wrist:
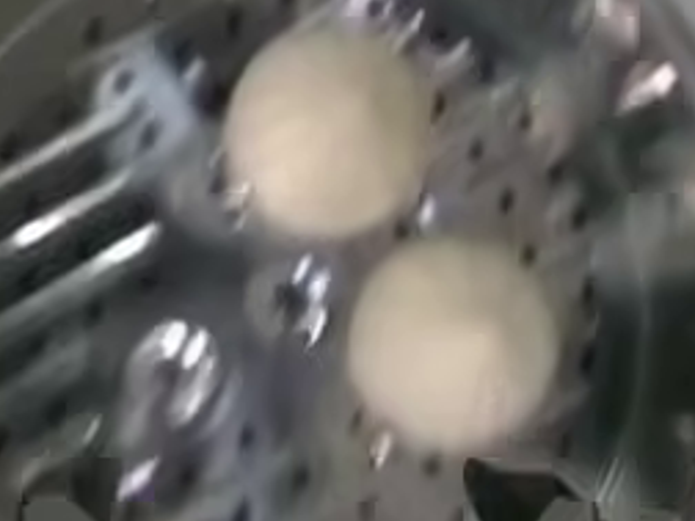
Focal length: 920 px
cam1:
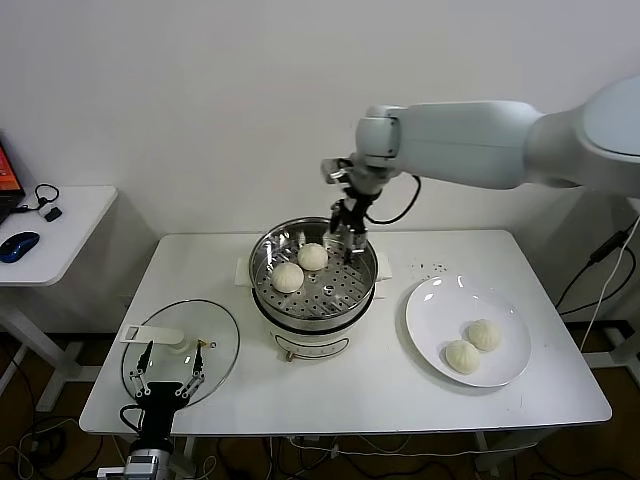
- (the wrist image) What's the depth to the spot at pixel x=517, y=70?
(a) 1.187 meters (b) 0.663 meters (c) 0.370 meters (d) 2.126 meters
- c
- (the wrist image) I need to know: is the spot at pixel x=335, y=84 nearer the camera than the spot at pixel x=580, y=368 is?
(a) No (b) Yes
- b
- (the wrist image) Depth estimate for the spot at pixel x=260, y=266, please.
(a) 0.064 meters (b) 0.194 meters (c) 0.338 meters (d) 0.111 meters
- c
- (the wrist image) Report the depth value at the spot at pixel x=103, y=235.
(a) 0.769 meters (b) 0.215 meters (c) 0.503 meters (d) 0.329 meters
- d
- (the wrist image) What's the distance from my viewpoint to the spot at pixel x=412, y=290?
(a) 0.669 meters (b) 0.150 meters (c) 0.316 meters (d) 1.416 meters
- c
